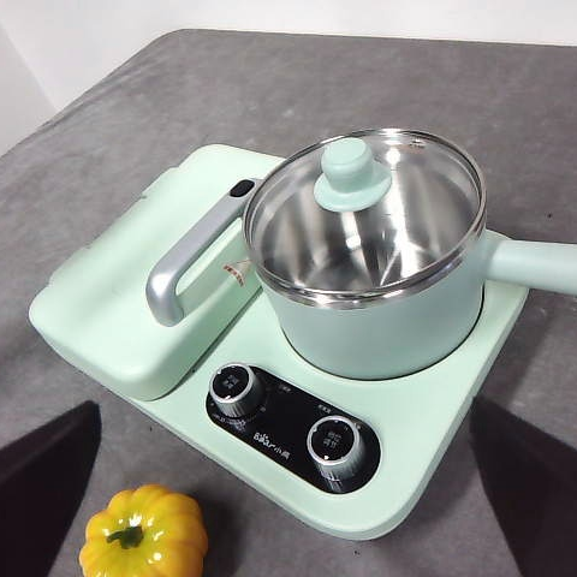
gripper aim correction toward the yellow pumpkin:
left: 3 inches, down: 8 inches
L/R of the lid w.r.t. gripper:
right
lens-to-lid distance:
14 inches
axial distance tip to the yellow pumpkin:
6 inches
